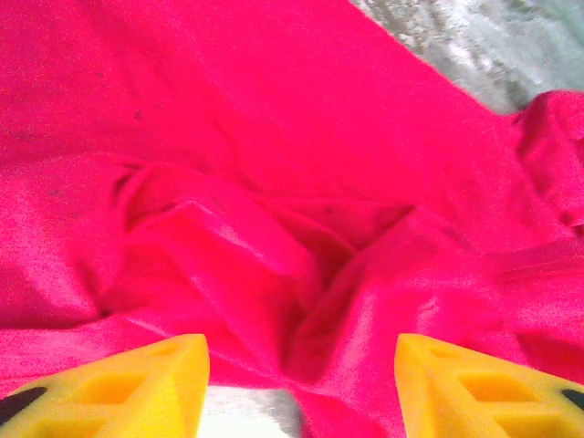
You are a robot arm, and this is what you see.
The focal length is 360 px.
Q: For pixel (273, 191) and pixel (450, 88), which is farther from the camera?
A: Pixel (450, 88).
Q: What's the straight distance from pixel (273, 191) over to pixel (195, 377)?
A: 13.7cm.
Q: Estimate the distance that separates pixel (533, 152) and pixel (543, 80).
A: 10.2cm.
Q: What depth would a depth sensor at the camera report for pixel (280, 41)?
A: 21.5cm.
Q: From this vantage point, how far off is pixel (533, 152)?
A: 31.1cm.
